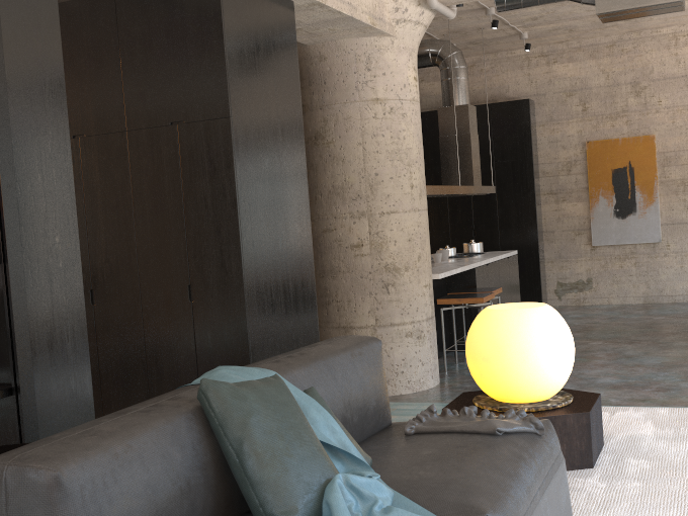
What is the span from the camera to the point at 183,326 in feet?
17.7

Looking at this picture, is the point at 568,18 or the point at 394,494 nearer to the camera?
the point at 394,494

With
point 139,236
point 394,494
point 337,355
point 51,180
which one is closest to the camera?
point 394,494

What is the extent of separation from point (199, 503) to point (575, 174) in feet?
38.7

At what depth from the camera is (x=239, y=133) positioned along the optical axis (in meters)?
5.25

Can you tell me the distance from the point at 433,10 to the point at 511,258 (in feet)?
14.0

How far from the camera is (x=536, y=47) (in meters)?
13.2

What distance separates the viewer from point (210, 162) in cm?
523

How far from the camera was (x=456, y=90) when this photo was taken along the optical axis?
1091cm

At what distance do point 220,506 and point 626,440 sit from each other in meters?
2.48

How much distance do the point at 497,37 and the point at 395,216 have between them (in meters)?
5.54

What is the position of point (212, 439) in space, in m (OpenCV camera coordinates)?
(-0.31, 0.43, 2.09)

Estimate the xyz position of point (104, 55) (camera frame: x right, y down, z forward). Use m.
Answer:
(-1.47, -1.24, 5.46)

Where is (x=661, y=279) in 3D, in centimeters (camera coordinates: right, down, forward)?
(444, 31, 1274)

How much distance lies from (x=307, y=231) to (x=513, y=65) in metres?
8.21

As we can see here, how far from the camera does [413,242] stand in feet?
25.3

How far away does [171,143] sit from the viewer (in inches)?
210

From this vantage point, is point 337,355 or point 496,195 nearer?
point 337,355

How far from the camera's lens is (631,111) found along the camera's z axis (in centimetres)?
1274

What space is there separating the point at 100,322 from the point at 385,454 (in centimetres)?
340

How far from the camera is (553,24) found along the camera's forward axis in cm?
1163

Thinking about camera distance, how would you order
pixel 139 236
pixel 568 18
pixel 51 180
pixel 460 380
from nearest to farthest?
pixel 51 180 < pixel 139 236 < pixel 460 380 < pixel 568 18
